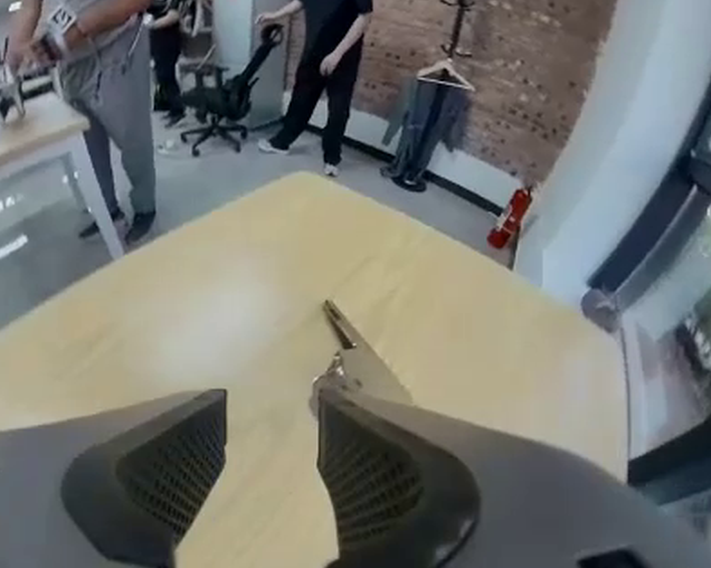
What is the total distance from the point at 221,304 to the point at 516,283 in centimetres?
41.0

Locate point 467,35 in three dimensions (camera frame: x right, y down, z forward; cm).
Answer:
(98.7, -180.1, 163.5)

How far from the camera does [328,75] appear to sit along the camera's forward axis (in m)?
1.457

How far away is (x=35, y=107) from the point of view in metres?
0.475

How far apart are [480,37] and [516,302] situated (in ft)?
7.639

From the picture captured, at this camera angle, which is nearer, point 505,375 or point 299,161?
point 505,375

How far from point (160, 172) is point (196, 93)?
0.752 meters

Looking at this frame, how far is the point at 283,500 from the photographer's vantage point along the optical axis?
0.167 meters

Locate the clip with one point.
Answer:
(346, 344)

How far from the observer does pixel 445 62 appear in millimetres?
1621

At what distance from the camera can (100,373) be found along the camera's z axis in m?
0.170

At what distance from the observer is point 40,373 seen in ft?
0.464

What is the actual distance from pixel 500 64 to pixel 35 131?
270.8cm

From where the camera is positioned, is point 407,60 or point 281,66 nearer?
point 407,60

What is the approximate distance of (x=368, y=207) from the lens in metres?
0.458

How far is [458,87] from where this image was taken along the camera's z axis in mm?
1798

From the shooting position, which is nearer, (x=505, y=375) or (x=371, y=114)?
(x=505, y=375)

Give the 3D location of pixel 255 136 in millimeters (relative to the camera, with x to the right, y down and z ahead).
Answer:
(-931, -1483, 2364)
